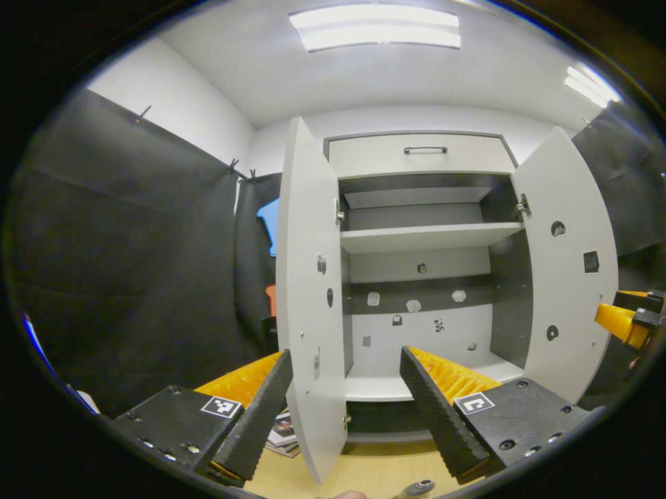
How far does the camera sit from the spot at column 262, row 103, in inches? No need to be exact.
Around 61 in.
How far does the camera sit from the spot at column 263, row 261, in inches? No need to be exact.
Around 40 in.
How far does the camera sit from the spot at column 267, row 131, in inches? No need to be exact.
Around 69 in.
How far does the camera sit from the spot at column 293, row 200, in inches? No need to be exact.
Around 10 in.
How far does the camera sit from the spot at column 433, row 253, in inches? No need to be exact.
Around 26 in.
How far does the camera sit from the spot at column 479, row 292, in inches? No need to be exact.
Around 24 in.
